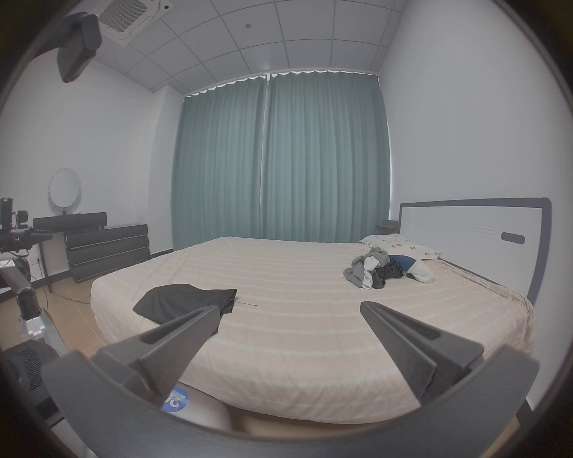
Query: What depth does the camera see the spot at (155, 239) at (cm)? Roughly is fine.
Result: 196cm
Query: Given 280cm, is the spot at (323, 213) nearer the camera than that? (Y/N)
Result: Y
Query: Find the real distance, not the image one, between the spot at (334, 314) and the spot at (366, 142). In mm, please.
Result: 2077mm
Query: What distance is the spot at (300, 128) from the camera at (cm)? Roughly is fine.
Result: 182cm
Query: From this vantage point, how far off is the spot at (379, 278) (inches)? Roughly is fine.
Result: 24in
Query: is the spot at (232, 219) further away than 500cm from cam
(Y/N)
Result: N
